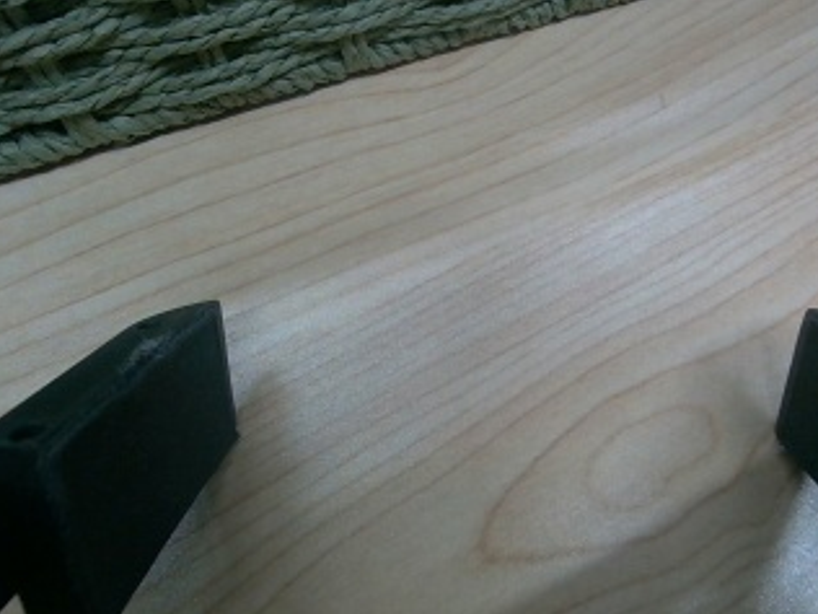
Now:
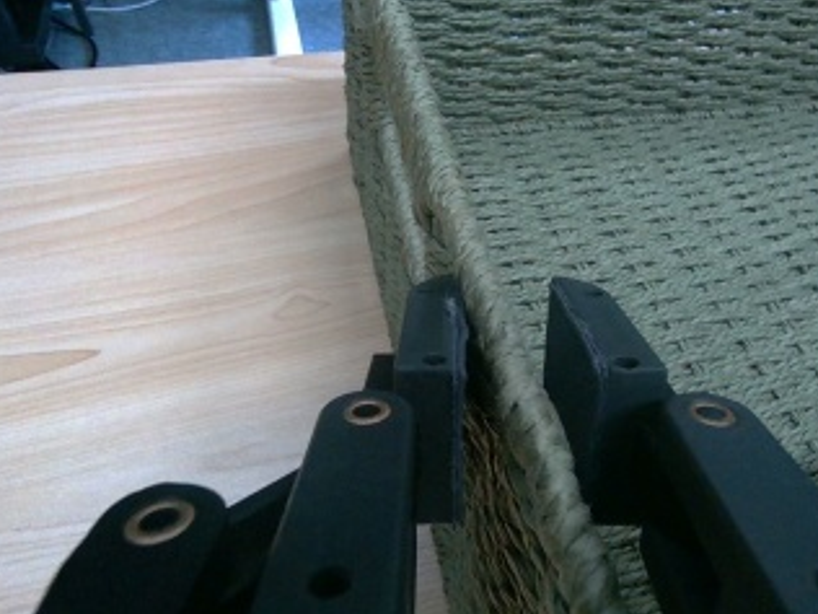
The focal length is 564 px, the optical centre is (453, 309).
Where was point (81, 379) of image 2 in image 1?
out of view
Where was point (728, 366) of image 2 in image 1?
out of view
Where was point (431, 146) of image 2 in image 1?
out of view
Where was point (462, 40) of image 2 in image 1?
out of view
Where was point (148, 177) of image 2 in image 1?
out of view
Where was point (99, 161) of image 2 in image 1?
out of view
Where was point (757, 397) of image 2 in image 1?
out of view
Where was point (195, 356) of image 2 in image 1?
out of view
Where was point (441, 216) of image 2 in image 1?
out of view
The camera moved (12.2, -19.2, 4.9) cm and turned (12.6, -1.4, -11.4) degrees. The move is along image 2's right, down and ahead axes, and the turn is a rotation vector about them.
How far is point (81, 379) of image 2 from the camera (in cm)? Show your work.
In image 1: out of view, so can't triangulate
Estimated depth ≈ 19.5 cm
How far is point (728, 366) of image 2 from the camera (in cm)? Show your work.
In image 1: out of view, so can't triangulate
Estimated depth ≈ 21.4 cm
